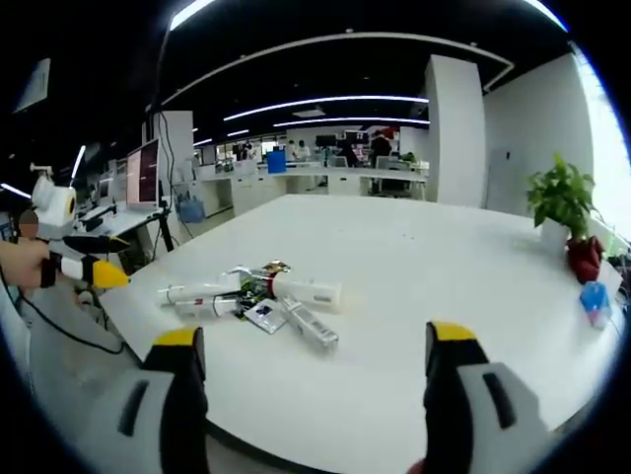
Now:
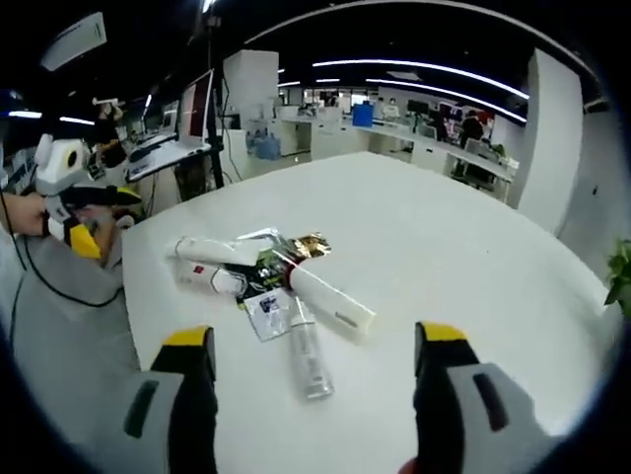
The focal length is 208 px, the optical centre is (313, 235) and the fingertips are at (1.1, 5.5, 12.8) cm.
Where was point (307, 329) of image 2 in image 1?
[301, 308]
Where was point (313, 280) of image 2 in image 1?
[289, 283]
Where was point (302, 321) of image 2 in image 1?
[294, 306]
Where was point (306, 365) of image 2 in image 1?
[311, 327]
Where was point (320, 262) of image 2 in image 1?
[288, 274]
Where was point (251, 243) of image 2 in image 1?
[231, 276]
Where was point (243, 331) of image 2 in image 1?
[251, 332]
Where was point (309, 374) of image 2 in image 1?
[316, 332]
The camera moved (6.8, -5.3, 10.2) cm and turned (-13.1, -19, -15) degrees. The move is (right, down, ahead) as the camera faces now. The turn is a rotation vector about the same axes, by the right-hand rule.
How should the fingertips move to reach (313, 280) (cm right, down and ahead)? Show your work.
Match in image 1: (289, 283)
Lens distortion: small
With the camera's turn undone = (289, 283) rotated by (13.1, 19, 15) degrees = (353, 236)
Parallax in y = 236 − 280 = -44 px
Pixels from centre = 236 − 235 = 1 px
Depth = (focal length × move down − pixels from centre × move ahead) ÷ parallax = (208 × (-5.3) − 1 × 10.2) ÷ (-44) = (-1102.4 − 10.2) ÷ (-44) = -1112.6 ÷ (-44) = 25.3 cm
Right of the camera = (x − centre x) × depth ÷ focal length = (313 − 313) × 25.3 ÷ 208 = 0.0 cm
Down from the camera = (y − centre y) × depth ÷ focal length = (280 − 235) × 25.3 ÷ 208 = 5.5 cm
From the fingertips = (right, down, depth) − fingertips = (0.0, 5.5, 25.3) − (1.1, 5.5, 12.8) = (-1.1, 0.0, 12.5) cm
Between the fingers? no
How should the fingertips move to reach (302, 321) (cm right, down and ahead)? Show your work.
Match in image 1: (294, 306)
Lens distortion: small
With the camera's turn undone = (294, 306) rotated by (13.1, 19, 15) degrees = (351, 259)
Parallax in y = 259 − 321 = -62 px
Pixels from centre = 259 − 235 = 24 px
Depth = (focal length × move down − pixels from centre × move ahead) ÷ parallax = (208 × (-5.3) − 24 × 10.2) ÷ (-62) = (-1102.4 − 244.8) ÷ (-62) = -1347.2 ÷ (-62) = 21.7 cm
Right of the camera ≈ -1.3 cm
Down from the camera ≈ 9.5 cm
From the fingertips = (right, down, depth) − fingertips = (-1.3, 9.5, 21.7) − (1.1, 5.5, 12.8) = (-2.4, 4.0, 8.9) cm
Between the fingers? no
